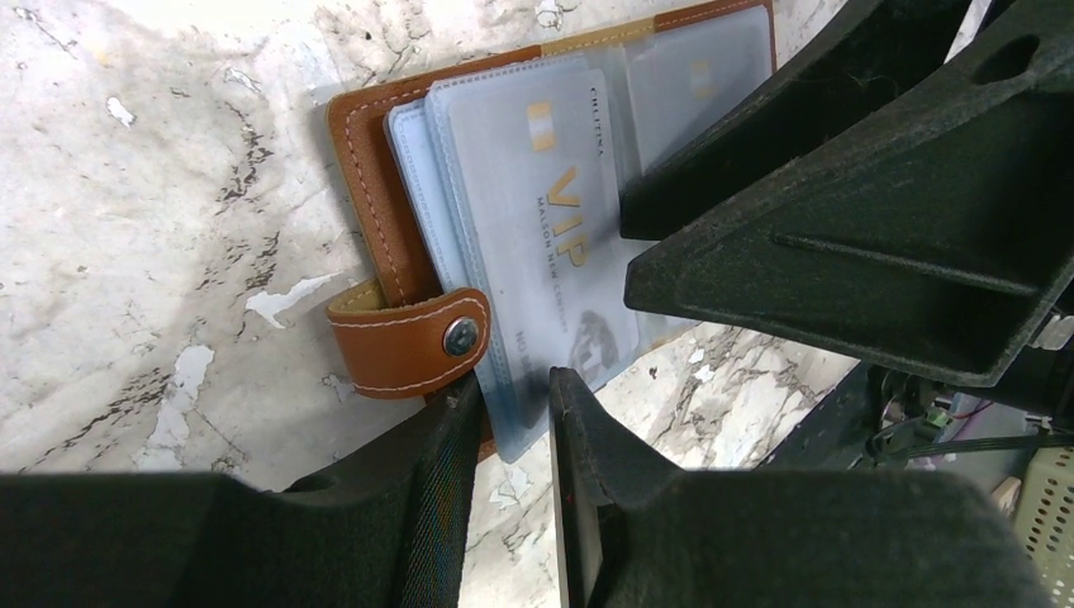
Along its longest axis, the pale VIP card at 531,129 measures 86 millimetres.
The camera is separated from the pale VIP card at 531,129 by 135 millimetres.
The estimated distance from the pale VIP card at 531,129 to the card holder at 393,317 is 57 millimetres.
